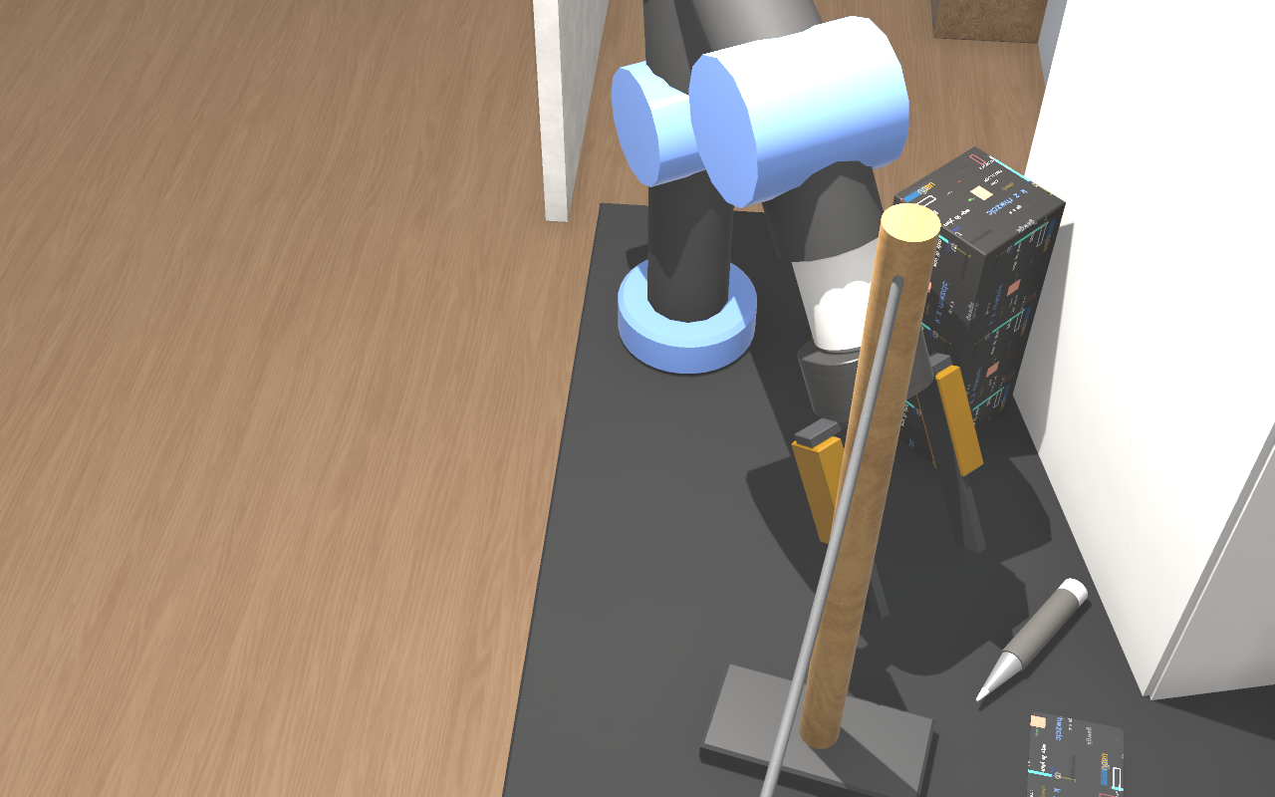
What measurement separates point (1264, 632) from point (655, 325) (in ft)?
1.466

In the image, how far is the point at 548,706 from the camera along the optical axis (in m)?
0.886

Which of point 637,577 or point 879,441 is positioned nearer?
point 879,441

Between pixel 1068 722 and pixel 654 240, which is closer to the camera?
pixel 1068 722

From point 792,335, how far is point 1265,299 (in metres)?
0.437

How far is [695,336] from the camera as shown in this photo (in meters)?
1.050

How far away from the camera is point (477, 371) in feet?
6.393

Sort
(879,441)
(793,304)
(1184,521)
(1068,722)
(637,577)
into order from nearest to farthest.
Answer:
(879,441) → (1184,521) → (1068,722) → (637,577) → (793,304)

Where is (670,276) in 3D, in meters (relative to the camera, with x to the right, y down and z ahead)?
(0.023, -0.085, 1.030)

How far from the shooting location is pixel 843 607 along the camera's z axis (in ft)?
2.446

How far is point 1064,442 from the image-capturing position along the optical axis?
0.973 meters

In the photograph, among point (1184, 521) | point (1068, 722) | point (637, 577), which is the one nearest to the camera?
point (1184, 521)

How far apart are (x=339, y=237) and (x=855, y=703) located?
56.59 inches

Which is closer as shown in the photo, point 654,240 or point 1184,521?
point 1184,521

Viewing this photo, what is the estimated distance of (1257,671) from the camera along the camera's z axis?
0.882 metres

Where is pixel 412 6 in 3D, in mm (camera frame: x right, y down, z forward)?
(-387, -675, 2535)

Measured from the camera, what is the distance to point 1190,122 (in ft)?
2.489

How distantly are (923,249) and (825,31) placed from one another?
204mm

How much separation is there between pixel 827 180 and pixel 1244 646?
0.383 m

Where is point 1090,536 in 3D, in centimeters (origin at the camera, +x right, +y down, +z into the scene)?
(29.1, 8.9, 94.6)

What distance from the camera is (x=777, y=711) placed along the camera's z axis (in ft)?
2.844

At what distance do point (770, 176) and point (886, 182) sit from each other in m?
1.545

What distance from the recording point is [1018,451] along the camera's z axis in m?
1.023
